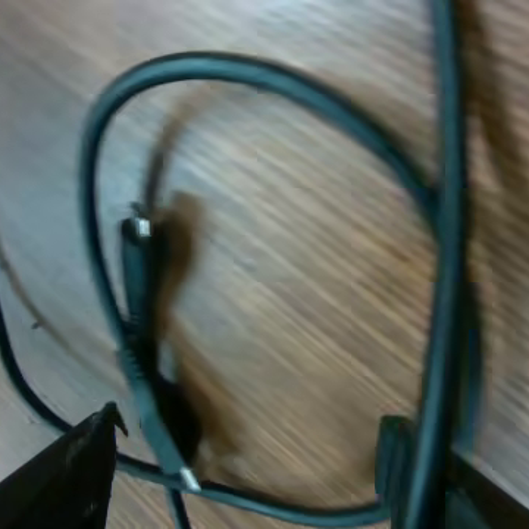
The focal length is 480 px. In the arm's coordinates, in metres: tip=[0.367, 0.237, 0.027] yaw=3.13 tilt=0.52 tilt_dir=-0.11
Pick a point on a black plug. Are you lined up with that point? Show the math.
Black plug: pixel (171, 425)
Spot straight below the gripper: (325, 347)
Offset right in the image: about -0.049 m
Offset up in the image: about -0.041 m
Image right, in the arm's axes = (cos(yaw), sin(yaw)) = (cos(3.13), sin(3.13)) = (-1.000, 0.012)
Image up, in the arm's axes = (-sin(yaw), cos(yaw)) = (-0.012, -1.000)
Move = offset right * image right + offset up * image up = -0.049 * (-1.000, 0.012) + (-0.041) * (-0.012, -1.000) = (0.049, 0.040) m
Goal = tip + move = (0.367, 0.237) + (0.049, 0.040) = (0.416, 0.277) m
Distance to move = sqrt(0.049^2 + 0.040^2) = 0.063 m
Lined up (within 0.02 m)? 0.063 >= 0.02, so no
